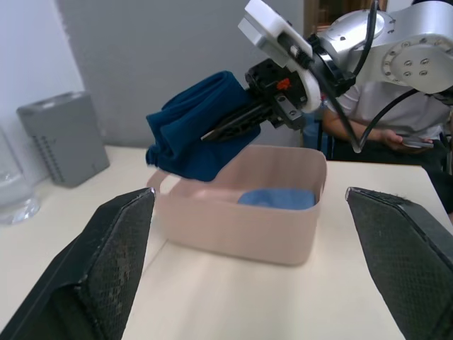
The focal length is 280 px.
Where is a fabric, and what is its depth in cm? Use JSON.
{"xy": [189, 116], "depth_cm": 22.9}
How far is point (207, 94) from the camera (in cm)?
23.4
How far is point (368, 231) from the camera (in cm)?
8.8
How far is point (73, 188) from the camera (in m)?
0.632
